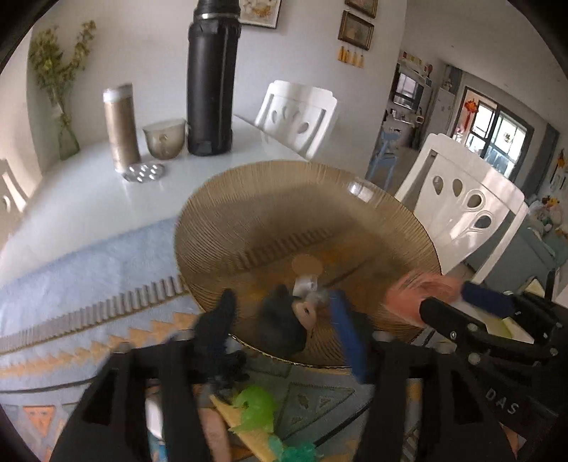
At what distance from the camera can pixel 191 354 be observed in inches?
2.64

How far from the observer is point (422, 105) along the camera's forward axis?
3250mm

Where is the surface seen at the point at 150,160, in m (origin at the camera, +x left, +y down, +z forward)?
(0.301, -0.178, 0.415)

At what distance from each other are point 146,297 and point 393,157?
2.175m

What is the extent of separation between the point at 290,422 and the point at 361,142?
157.2 cm

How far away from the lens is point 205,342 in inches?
2.83

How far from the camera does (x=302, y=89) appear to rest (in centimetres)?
58.7

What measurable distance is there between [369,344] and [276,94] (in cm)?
84.5

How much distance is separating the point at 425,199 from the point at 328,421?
1.966 ft

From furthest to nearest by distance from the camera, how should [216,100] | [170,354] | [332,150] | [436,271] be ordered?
[332,150]
[216,100]
[436,271]
[170,354]

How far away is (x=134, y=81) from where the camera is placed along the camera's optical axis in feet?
1.598

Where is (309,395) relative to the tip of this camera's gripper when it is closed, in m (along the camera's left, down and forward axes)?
(-0.024, 0.098, 0.018)

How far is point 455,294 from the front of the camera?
11.6 centimetres

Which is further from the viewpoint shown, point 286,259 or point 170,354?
point 286,259

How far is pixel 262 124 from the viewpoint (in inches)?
30.23

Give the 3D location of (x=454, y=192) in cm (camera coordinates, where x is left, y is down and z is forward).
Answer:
(-48.3, -12.6, 45.8)

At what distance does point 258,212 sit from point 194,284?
0.149 metres

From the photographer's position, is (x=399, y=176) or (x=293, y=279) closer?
(x=293, y=279)

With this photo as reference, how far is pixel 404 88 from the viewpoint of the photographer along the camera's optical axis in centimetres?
293.6

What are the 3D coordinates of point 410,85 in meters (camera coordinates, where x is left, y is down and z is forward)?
(-2.538, -2.974, 2.931)

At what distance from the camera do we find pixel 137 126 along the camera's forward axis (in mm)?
610

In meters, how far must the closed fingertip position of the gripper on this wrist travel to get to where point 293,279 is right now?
0.108

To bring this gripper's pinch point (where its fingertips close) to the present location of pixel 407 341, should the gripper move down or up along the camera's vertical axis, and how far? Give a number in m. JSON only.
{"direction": "down", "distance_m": 0.039}

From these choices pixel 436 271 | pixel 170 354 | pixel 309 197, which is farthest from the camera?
pixel 309 197

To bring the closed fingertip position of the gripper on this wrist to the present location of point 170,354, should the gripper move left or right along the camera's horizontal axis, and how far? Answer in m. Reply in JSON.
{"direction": "left", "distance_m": 0.039}

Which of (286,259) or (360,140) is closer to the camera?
(286,259)

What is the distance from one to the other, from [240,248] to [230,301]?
0.148 meters
